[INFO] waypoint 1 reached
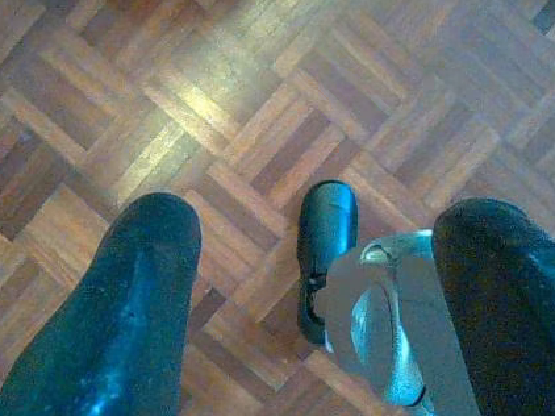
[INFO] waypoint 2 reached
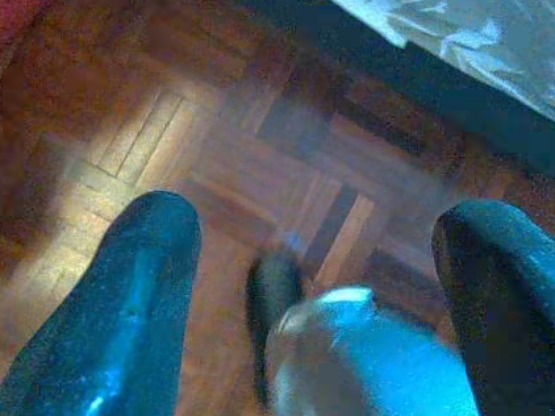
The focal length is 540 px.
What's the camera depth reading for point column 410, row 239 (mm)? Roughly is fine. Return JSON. {"result_mm": 680}
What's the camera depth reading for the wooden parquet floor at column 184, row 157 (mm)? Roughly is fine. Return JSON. {"result_mm": 653}
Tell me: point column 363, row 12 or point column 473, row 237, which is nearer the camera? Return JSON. {"result": "point column 473, row 237"}
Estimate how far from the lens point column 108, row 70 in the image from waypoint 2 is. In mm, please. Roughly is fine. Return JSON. {"result_mm": 640}
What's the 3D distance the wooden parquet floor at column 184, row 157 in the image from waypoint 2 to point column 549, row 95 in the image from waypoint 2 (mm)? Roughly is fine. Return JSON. {"result_mm": 404}
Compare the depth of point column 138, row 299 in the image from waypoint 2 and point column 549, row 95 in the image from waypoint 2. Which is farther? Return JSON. {"result": "point column 549, row 95 in the image from waypoint 2"}
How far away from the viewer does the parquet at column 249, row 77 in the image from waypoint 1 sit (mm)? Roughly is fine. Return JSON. {"result_mm": 654}
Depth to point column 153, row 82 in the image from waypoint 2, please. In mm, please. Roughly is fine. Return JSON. {"result_mm": 644}
